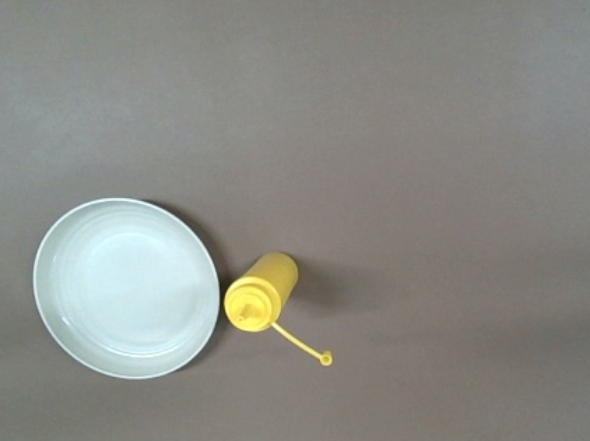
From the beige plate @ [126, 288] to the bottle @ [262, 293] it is 9 inches.
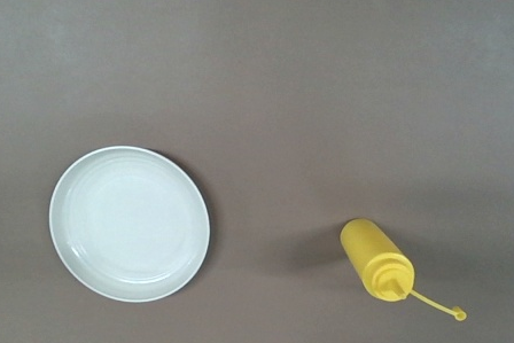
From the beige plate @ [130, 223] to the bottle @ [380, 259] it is 12 inches.
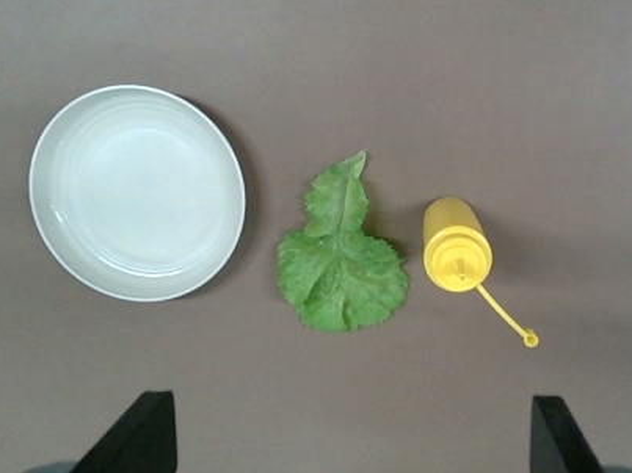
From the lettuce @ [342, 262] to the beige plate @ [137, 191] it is 8 inches.
